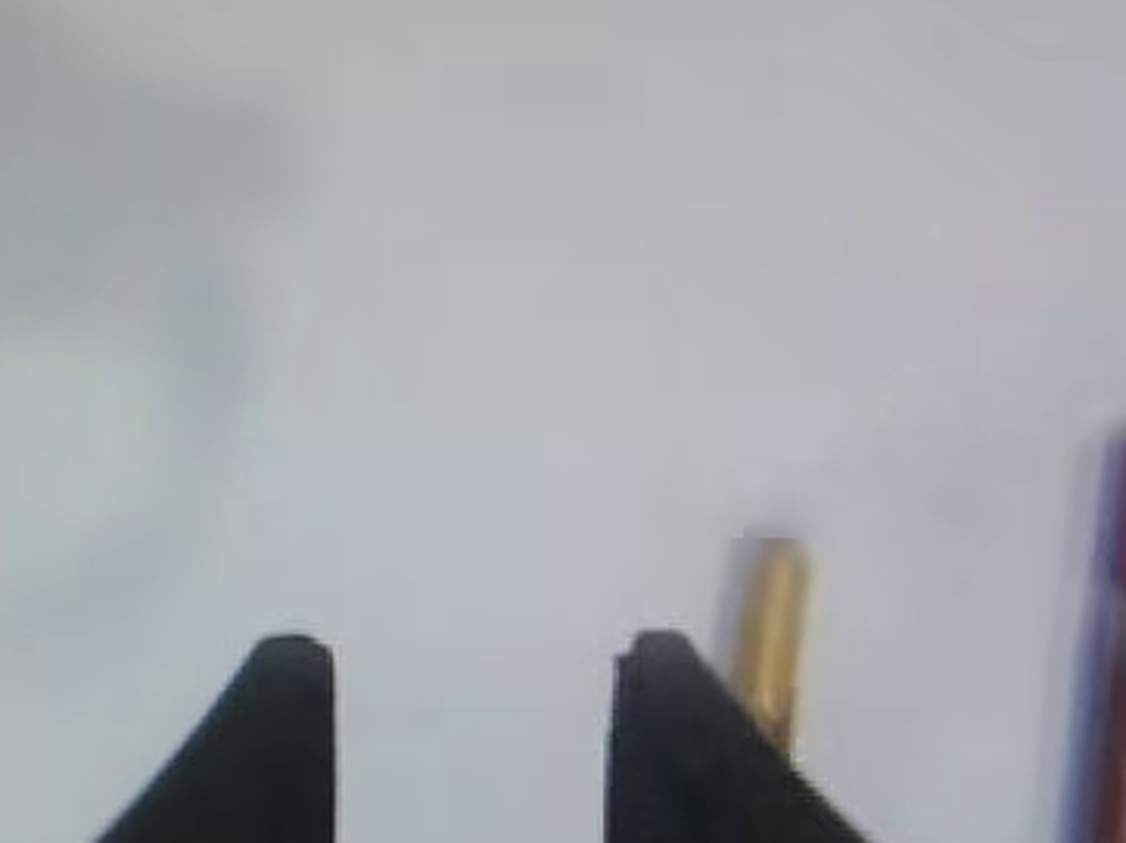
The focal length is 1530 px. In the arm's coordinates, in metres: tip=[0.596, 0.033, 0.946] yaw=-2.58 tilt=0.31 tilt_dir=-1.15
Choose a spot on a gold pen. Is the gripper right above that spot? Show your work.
Gold pen: pixel (779, 583)
Spot straight below the gripper: (419, 442)
Gap right in the picture ≈ 0.070 m
Gap up in the picture ≈ -0.025 m
Picture right, in the arm's axes = (cos(yaw), sin(yaw)) = (cos(-2.58), sin(-2.58)) = (-0.846, -0.533)
Picture up, in the arm's axes = (-sin(yaw), cos(yaw)) = (0.533, -0.846)
Move = gap right · picture right + gap up · picture up = 0.070 · (-0.846, -0.533) + (-0.025) · (0.533, -0.846) = (-0.073, -0.016) m
Target = tip + move = (0.596, 0.033) + (-0.073, -0.016) = (0.523, 0.017) m
Distance to move = √((-0.073)² + (-0.016)²) = 0.075 m
Lined up (within 0.02 m)? 0.075 ≥ 0.02, so no
